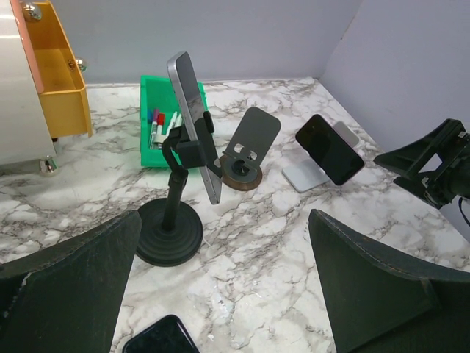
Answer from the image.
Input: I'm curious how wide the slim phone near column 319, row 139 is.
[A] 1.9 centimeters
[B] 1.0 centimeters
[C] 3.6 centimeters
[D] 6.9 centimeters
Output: [D]
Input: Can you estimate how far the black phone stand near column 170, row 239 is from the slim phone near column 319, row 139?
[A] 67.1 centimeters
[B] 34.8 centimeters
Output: [B]
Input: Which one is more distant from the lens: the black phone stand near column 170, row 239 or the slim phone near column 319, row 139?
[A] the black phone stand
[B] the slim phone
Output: [B]
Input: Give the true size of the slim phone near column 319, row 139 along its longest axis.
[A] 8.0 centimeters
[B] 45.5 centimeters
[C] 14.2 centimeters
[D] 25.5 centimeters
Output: [C]
